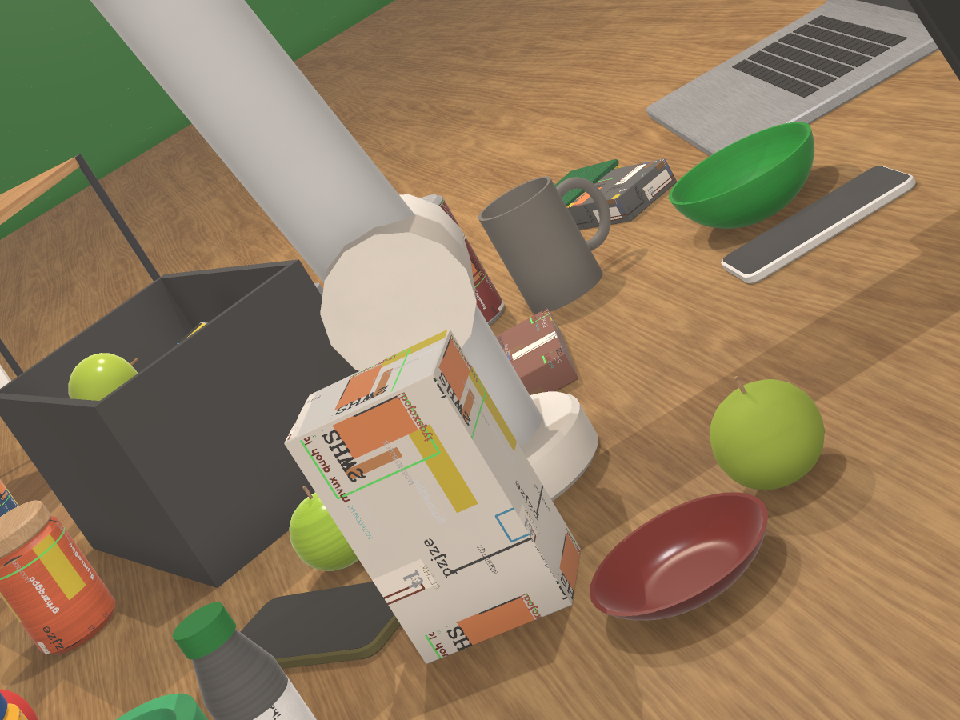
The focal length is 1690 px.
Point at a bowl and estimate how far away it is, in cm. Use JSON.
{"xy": [742, 169], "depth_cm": 145.6}
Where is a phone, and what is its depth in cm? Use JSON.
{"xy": [817, 223], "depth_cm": 128.9}
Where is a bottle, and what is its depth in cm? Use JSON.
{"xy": [236, 670], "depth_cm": 86.0}
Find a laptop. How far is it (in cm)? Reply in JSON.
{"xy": [797, 72], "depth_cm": 168.3}
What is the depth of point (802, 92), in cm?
161.2
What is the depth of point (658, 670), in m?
0.861
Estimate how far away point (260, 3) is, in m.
4.379
